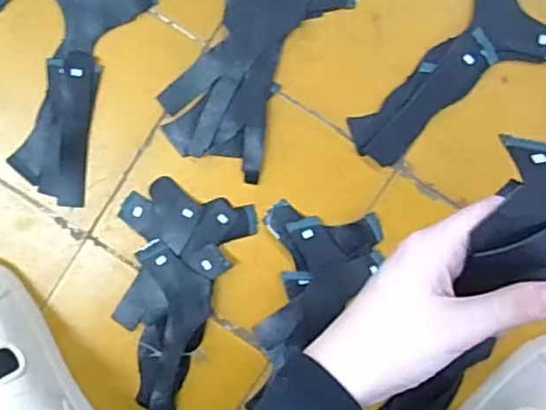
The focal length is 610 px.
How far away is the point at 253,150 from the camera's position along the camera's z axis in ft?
1.75

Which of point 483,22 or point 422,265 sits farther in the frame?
point 483,22

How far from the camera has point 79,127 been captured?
20.69 inches

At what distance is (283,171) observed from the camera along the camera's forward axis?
1.770 ft

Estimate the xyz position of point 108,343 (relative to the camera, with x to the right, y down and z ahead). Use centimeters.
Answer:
(-14.9, 12.5, 55.2)

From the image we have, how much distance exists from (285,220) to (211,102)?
0.402ft

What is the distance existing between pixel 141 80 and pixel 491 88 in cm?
30.8

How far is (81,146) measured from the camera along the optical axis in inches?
20.89

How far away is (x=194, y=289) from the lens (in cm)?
53.8

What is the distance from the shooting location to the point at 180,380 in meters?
0.55

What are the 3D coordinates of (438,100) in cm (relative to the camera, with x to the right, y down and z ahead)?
(14.3, -9.2, 53.8)

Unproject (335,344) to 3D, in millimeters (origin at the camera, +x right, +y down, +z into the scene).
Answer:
(30, 69, 313)

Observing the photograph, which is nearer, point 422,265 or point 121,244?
point 422,265

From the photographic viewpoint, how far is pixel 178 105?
528mm

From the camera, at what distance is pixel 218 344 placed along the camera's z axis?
557 mm

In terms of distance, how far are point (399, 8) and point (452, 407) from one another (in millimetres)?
355

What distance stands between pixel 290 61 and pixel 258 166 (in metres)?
0.10

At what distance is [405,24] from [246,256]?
247 mm

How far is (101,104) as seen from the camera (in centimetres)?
52.7

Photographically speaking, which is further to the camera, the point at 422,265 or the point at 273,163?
the point at 273,163

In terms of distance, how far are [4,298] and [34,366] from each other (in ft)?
0.21
